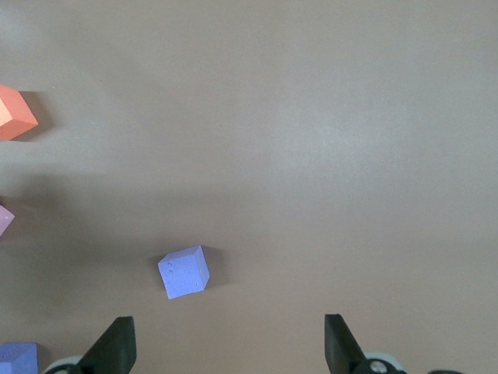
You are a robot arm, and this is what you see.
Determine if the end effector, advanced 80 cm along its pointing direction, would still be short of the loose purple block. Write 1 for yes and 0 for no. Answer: 0
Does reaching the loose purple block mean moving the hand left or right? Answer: left
